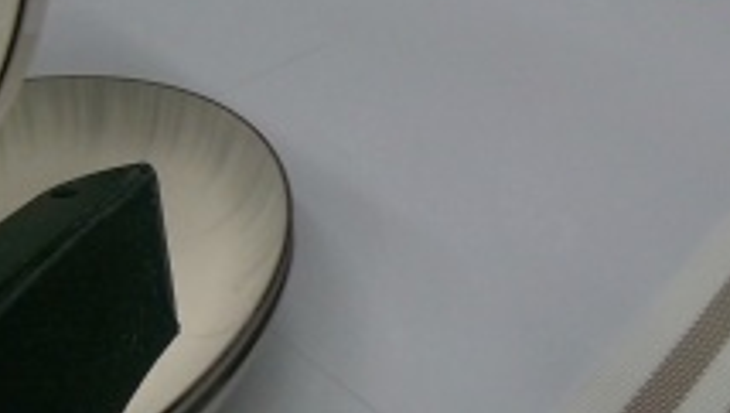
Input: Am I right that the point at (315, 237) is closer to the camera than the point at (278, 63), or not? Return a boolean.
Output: True
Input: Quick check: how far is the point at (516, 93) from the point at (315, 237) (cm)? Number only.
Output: 12.6
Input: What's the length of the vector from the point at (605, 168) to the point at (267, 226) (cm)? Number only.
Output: 14.1
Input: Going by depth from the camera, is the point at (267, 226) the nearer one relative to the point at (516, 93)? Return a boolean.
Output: True
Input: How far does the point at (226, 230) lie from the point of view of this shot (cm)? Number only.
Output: 24.5
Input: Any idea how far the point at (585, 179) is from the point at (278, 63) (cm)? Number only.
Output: 16.7
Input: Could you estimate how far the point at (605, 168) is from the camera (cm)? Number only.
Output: 28.8
